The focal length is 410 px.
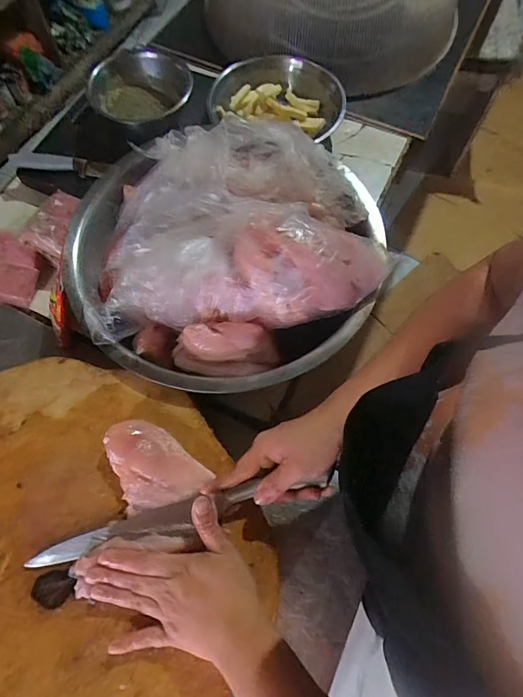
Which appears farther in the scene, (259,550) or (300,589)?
(300,589)

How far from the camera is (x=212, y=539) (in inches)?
15.41

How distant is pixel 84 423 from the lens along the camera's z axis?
1.554ft

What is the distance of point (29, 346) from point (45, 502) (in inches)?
11.69

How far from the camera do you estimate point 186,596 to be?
374 mm

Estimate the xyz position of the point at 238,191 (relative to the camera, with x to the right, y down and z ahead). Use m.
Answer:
(-0.033, -0.229, 0.591)

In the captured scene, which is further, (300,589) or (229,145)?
(229,145)

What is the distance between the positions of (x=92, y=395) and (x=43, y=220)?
337 millimetres

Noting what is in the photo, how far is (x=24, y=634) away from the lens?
0.40 meters

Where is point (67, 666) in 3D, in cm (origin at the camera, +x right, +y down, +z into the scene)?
(-18.6, 30.5, 39.0)

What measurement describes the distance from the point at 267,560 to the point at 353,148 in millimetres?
756

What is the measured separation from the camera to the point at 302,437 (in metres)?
0.41

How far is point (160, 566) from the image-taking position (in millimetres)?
395

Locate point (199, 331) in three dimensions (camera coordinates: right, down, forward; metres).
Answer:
(-0.074, -0.020, 0.489)

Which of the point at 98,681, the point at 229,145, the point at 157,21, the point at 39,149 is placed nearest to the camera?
the point at 98,681

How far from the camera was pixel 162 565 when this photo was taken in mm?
395

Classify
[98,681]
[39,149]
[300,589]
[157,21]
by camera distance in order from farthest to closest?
[157,21], [39,149], [300,589], [98,681]

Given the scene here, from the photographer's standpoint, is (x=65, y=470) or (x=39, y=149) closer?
(x=65, y=470)

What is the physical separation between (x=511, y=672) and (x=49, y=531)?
424mm

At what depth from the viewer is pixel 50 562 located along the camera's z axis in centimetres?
41.5

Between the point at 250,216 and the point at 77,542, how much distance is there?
40.7 centimetres

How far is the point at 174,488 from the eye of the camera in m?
0.43

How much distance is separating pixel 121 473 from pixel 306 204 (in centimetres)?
42.7
